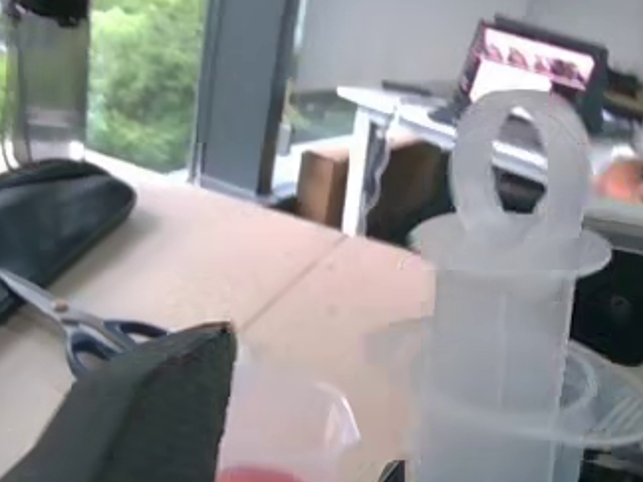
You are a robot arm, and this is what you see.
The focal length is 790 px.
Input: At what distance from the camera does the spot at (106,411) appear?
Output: Estimated at 74 mm.
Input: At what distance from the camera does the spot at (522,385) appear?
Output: Estimated at 142 mm.
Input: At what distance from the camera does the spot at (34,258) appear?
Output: Estimated at 611 mm.
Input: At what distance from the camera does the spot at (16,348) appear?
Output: Estimated at 515 mm.
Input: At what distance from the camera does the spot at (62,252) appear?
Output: Estimated at 636 mm.
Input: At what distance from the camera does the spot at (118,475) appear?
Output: Estimated at 68 mm.
